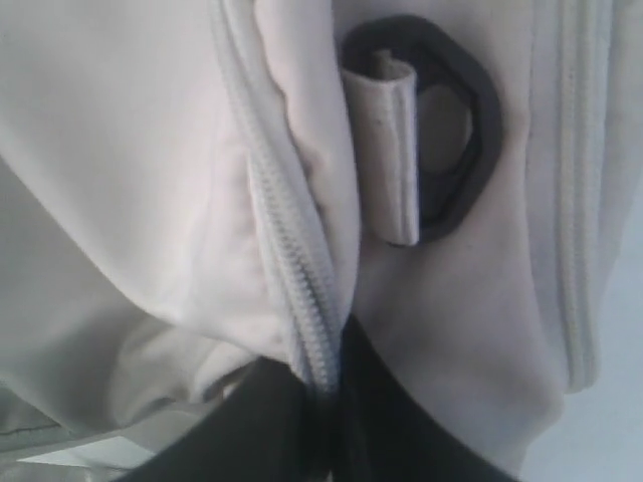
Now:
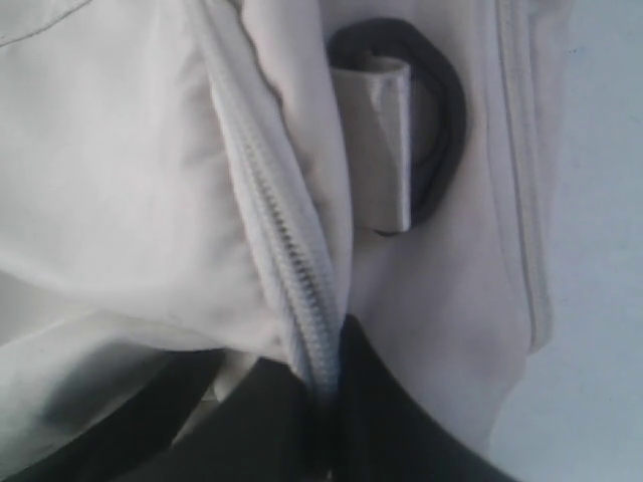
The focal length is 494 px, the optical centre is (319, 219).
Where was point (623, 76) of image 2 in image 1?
out of view
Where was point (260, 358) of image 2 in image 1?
on the gripper
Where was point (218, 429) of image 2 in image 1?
on the gripper
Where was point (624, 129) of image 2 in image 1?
out of view
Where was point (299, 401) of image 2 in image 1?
on the gripper
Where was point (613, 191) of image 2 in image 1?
out of view
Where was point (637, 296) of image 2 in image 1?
out of view
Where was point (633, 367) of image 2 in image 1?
out of view
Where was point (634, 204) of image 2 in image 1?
out of view
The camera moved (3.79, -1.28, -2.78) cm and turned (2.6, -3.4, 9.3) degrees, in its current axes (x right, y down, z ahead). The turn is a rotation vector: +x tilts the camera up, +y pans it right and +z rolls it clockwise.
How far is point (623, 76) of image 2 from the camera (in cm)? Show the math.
Same point in image 1: out of view, so can't triangulate
Estimated depth ~ 27.4 cm
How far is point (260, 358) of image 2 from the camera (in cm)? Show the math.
Same point in image 1: it moves with the camera, so can't triangulate
Estimated depth ~ 9.3 cm
